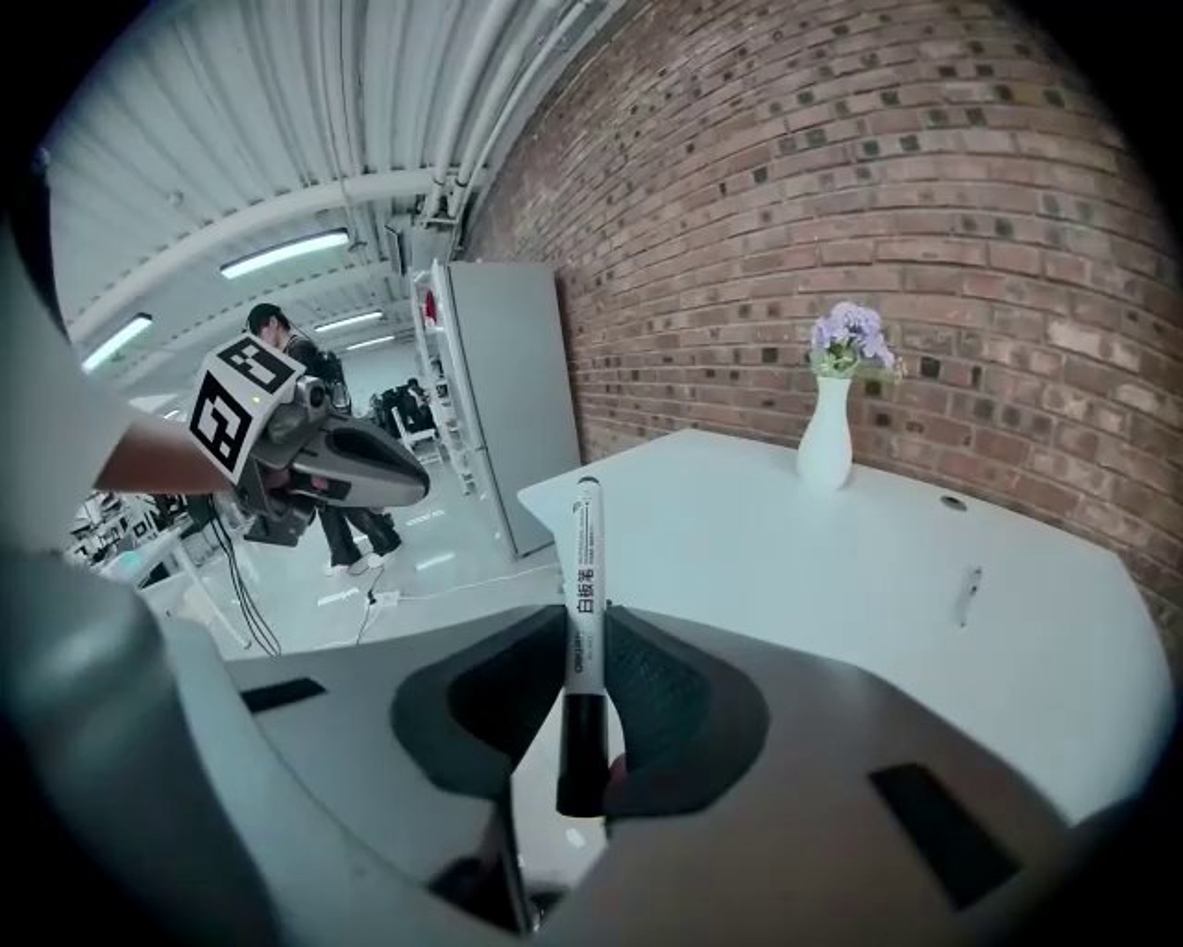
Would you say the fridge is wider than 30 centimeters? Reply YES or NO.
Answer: YES
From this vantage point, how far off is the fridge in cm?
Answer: 122.6 centimeters
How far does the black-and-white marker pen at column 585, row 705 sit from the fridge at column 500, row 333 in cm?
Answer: 140.9 centimeters
